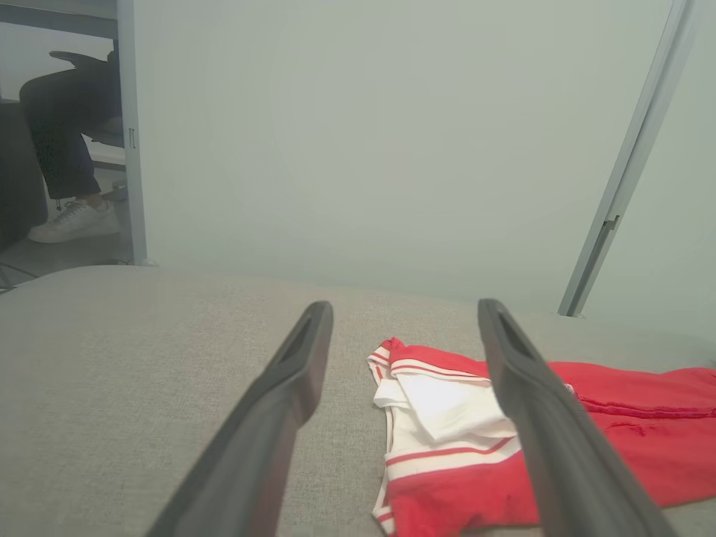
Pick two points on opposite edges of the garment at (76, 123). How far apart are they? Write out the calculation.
True size ≈ 45.1 cm
Endpoints: (66, 70), (90, 193)
Size in the image = sqrt((90 - 66)^2 + (193 - 70)^2) = 125 px
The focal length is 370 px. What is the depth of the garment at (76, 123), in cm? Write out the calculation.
Depth = focal length * true size / size in the image = 370 * 45.1 / 125 = 133.5 cm
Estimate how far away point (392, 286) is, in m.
0.809
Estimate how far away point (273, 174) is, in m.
0.685
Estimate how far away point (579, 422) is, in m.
0.066
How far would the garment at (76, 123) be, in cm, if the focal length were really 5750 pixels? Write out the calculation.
Depth = focal length * true size / size in the image = 5750 * 45.1 / 125 = 2074.6 cm
